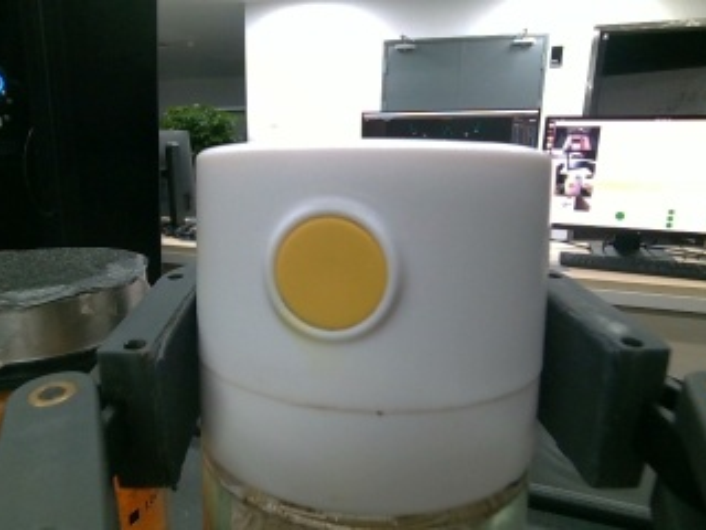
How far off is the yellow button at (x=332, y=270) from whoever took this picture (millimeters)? 61
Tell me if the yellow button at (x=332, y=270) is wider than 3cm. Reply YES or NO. NO
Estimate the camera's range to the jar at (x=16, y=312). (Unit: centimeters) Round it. 11
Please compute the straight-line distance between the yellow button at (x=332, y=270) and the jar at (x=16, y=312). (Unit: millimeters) 88
